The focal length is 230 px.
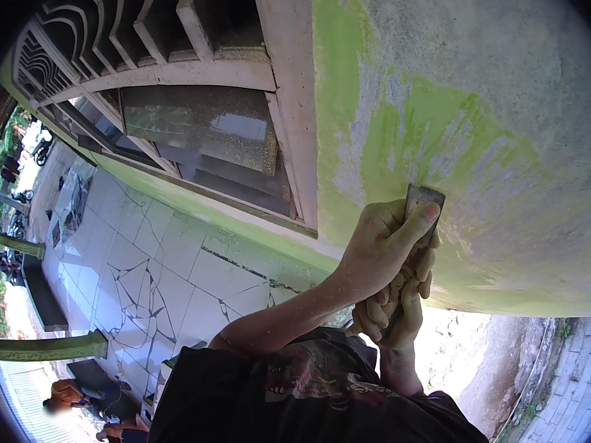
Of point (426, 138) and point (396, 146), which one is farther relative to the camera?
point (396, 146)

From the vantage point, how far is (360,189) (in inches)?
9.75

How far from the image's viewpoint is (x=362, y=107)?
13.5 centimetres

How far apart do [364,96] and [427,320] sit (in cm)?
240.2

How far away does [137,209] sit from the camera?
242.2 centimetres

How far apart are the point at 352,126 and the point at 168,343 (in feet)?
8.481

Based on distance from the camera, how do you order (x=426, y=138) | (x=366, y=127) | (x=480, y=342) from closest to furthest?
(x=426, y=138) < (x=366, y=127) < (x=480, y=342)

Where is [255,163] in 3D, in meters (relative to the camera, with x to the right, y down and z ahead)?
(-0.060, -0.086, 0.324)

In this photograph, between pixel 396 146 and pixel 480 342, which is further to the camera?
pixel 480 342

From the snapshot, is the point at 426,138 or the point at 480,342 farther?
the point at 480,342

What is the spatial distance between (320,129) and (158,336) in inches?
103.71

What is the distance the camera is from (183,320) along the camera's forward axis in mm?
1939

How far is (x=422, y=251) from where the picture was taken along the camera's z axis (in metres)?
0.194

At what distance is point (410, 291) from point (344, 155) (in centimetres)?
14.7

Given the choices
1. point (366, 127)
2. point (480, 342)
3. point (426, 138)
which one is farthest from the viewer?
point (480, 342)

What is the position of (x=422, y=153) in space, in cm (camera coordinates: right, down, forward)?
(9.4, -5.2, 14.6)

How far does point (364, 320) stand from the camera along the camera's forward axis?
24.0 cm

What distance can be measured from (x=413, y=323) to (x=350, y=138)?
20.0cm

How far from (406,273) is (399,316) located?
0.053m

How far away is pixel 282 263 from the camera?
79.76 inches

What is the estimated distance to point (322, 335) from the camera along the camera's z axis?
52.8 centimetres

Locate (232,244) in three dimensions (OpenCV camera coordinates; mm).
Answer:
(-610, 215, 2125)

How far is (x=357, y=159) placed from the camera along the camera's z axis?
0.195 metres
